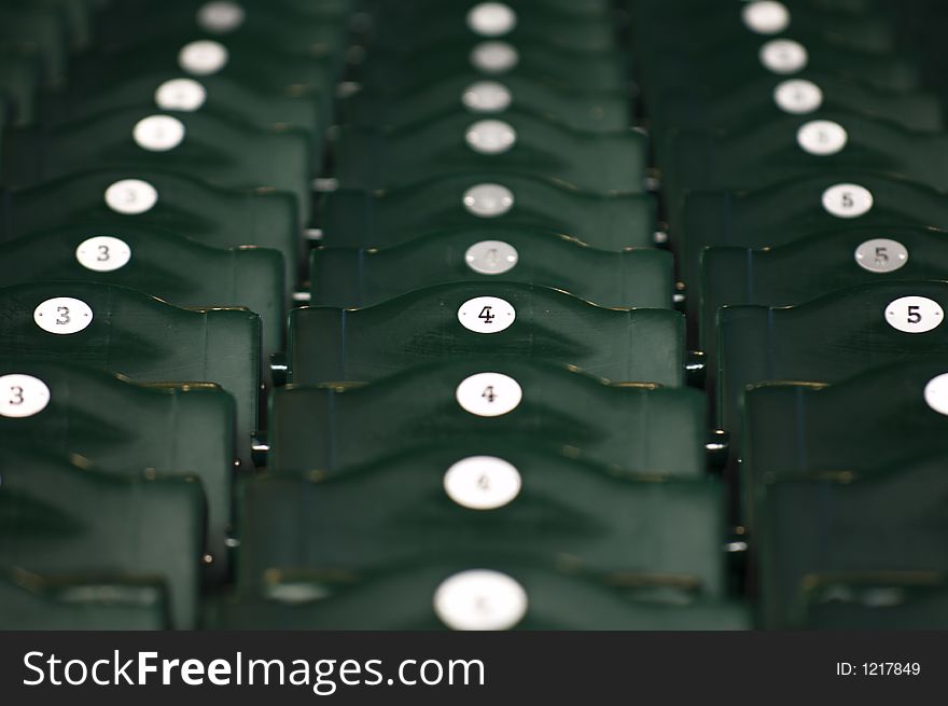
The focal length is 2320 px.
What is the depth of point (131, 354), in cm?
242.3
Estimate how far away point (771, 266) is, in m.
2.61
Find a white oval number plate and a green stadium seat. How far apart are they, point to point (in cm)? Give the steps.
White oval number plate: at (481, 600), depth: about 195.3 cm
Green stadium seat: at (475, 601), depth: about 195.2 cm
Difference across the image: about 0.5 cm
Depth difference = 195.3 - 195.2 = 0.1 cm
Distance = sqrt(difference across the image^2 + depth difference^2) = sqrt(0.5^2 + 0.1^2) = 0.5 cm
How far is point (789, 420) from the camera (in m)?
2.27
